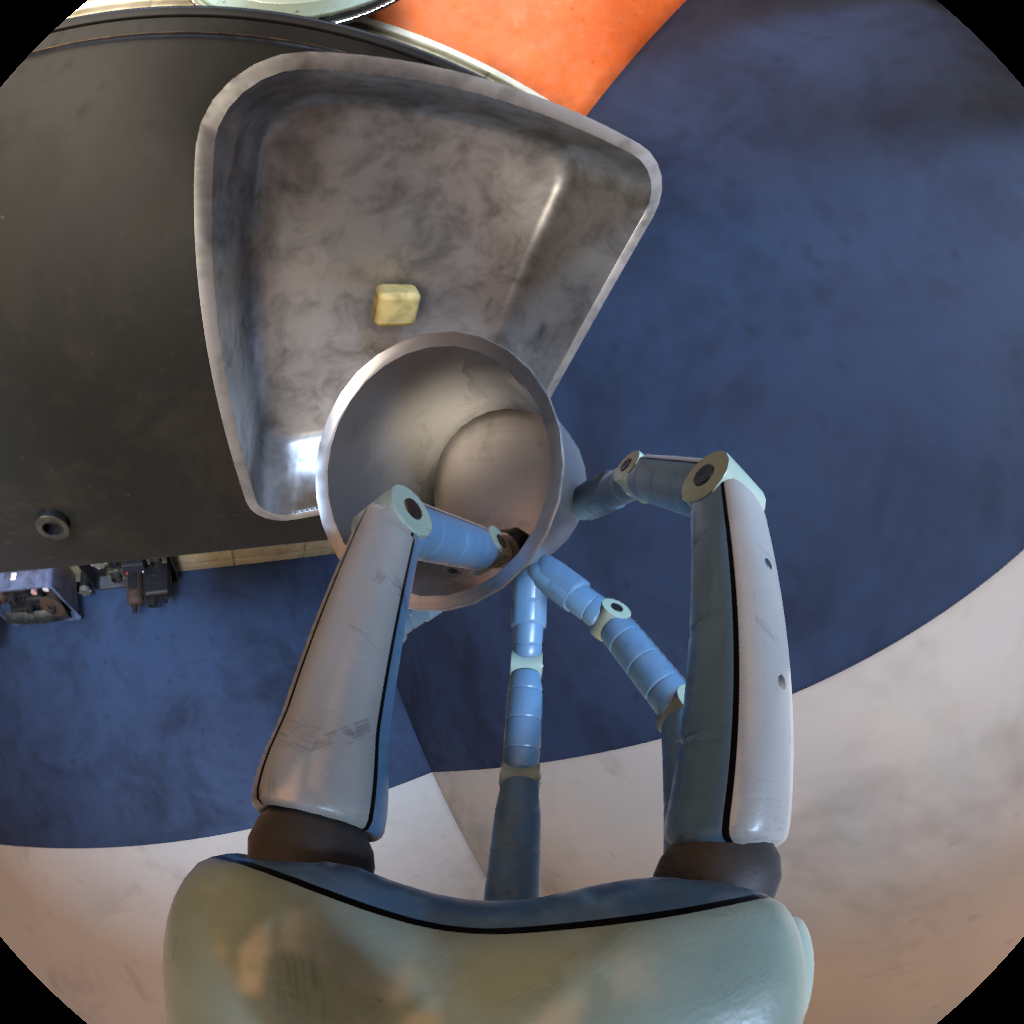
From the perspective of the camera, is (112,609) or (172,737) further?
(112,609)

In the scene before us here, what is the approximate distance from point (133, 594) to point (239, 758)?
88.2 cm

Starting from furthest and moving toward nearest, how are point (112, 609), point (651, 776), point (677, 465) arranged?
point (112, 609)
point (651, 776)
point (677, 465)

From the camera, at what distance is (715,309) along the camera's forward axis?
57.5 cm

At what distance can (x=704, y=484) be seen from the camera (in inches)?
2.93

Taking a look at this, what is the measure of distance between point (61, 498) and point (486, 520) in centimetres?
32.6

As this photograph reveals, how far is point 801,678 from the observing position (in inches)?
19.72

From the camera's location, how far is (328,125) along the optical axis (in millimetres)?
100

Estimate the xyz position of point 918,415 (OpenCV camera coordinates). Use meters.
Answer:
(0.568, -0.135, 0.342)

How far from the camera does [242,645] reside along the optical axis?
156.6 centimetres

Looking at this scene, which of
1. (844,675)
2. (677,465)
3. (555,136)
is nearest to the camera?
(677,465)

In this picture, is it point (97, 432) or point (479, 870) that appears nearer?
point (97, 432)

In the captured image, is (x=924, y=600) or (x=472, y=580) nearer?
(x=472, y=580)

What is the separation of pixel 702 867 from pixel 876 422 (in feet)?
2.125

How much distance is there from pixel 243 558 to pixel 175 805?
1300 millimetres

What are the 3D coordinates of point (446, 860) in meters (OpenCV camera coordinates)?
(-0.318, 1.693, 1.412)

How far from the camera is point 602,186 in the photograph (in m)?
0.153

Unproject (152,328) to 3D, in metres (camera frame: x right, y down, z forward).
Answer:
(-0.188, -0.096, 0.134)

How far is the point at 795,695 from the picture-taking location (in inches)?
19.88

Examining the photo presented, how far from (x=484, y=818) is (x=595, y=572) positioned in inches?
50.77

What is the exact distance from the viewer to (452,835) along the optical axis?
151.3 centimetres

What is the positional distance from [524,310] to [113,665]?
7.295ft

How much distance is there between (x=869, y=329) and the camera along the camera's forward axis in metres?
0.378
